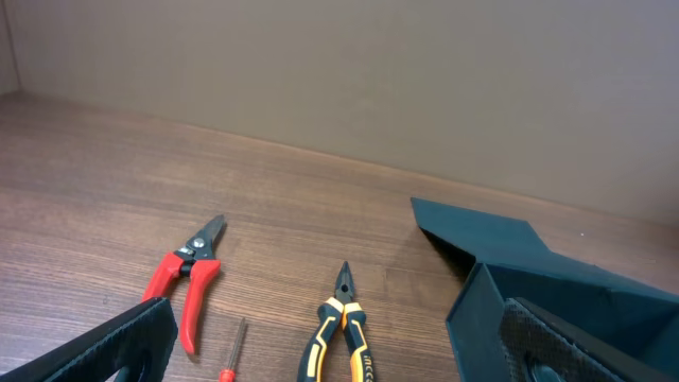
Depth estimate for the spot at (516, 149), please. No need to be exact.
~0.61 metres
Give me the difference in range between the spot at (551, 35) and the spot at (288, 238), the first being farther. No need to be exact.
~0.12 metres
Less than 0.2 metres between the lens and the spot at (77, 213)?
no
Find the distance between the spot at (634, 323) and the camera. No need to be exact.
~0.32 metres
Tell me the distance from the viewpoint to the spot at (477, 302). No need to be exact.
~0.28 metres
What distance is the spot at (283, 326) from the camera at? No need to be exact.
~0.29 metres
